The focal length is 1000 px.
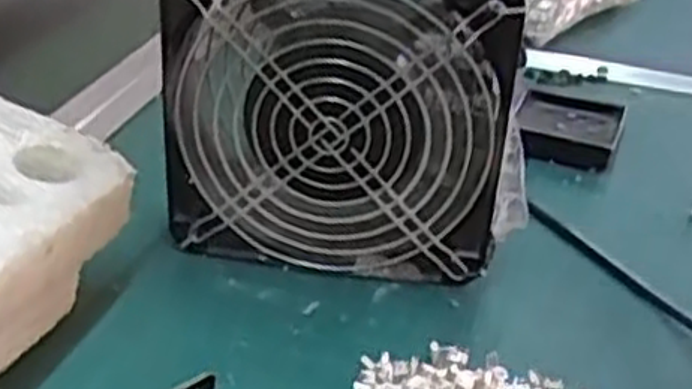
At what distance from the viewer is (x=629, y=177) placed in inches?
22.11

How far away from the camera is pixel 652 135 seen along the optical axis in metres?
0.61

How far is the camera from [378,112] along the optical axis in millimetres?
421

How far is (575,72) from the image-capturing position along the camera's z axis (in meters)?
0.70

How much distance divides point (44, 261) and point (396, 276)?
16.9cm

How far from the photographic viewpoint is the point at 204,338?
427mm

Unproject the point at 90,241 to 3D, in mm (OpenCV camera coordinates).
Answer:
(-103, 19, 397)

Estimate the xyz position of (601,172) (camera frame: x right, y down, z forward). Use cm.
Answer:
(14.3, -1.2, 56.5)

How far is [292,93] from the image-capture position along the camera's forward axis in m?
0.42

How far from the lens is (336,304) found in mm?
449

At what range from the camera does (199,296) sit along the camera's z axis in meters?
0.45

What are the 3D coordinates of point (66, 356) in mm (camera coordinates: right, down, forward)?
(-115, 67, 404)

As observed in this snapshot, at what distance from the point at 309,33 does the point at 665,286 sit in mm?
206

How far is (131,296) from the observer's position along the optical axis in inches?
17.40

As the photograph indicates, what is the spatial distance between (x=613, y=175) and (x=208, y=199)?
9.35 inches

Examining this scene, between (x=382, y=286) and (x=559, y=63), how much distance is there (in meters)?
0.31

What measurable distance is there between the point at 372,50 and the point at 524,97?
9.39 inches

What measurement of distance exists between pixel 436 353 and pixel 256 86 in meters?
0.14
